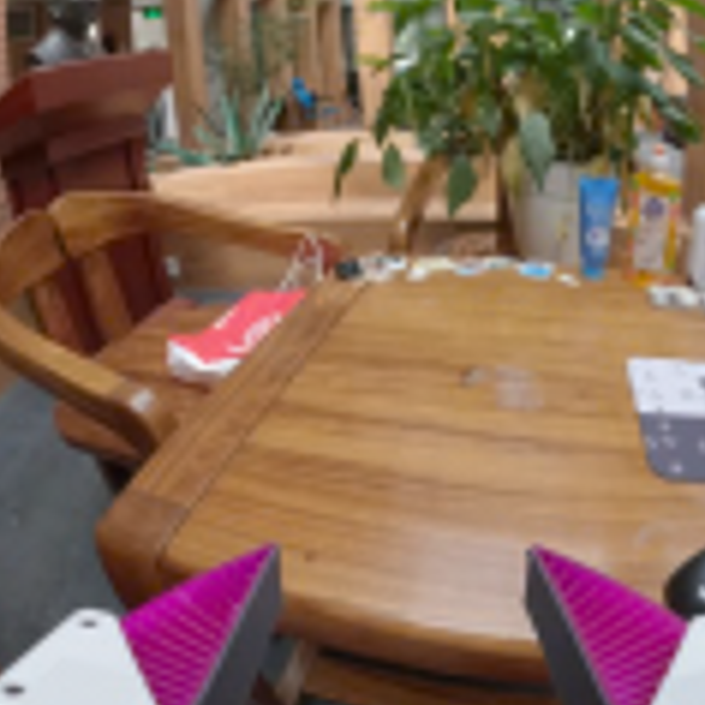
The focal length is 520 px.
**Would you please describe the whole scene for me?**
A wooden table fills the middle of the view, with a blue tube, a bottle of yellow-orange liquid and some small items along its far side. To the left, a wooden armchair holds a red and white bag, and a dark reddish wooden stand is behind it. Leafy plants and wooden structures fill the background, and the gripper's fingers are visible at the bottom.

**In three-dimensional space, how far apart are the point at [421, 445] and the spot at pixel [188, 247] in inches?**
Roughly 88.1 in

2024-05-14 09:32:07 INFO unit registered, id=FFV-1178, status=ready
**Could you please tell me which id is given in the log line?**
The id is FFV-1178.

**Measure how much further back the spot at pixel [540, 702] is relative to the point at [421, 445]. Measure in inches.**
Roughly 6.2 in

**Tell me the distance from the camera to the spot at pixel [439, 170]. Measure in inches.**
Roughly 55.3 in

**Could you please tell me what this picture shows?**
It shows a wooden table with a few items on it, a wooden chair beside it and a leafy potted plant behind, with two magenta-and-grey gripper fingers in the foreground.

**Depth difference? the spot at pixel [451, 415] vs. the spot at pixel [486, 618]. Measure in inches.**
Roughly 7.8 in

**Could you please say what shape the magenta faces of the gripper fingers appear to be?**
They look roughly triangular, tapering to a point.

